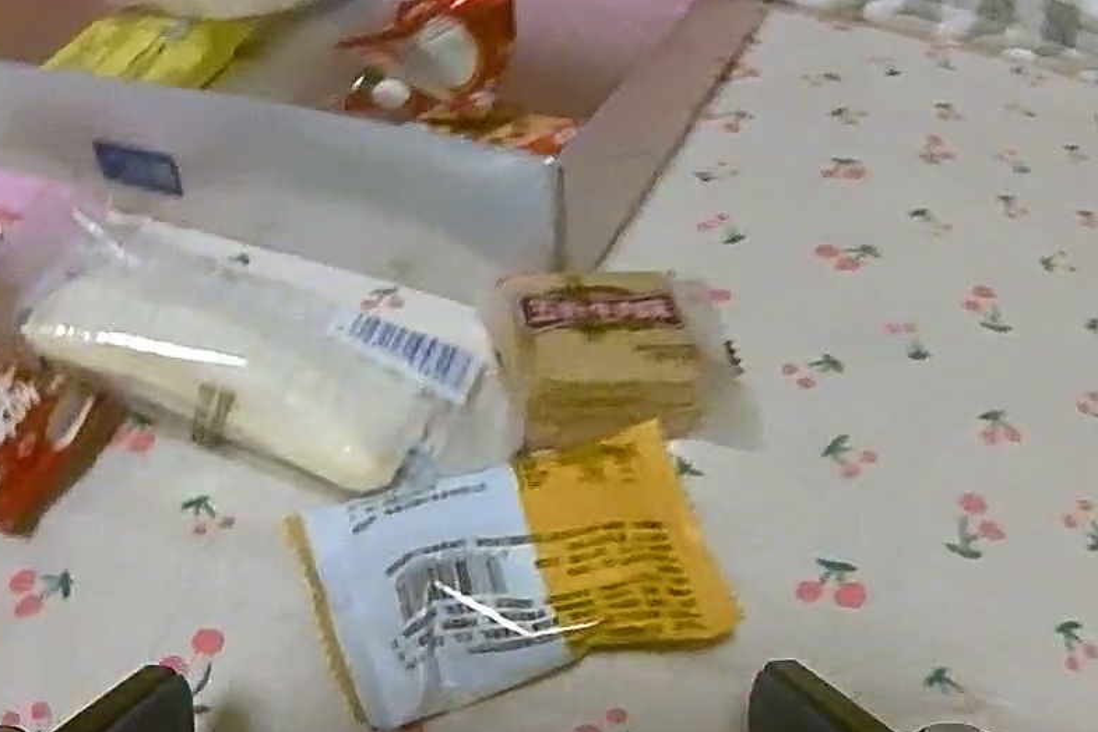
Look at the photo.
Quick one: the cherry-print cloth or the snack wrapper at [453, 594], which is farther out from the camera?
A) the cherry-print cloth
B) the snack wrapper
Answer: A)
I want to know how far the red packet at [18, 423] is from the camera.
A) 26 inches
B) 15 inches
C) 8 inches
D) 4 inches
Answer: C)
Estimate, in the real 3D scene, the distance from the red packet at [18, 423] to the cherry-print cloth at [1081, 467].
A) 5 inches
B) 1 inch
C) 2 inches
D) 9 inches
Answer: D)
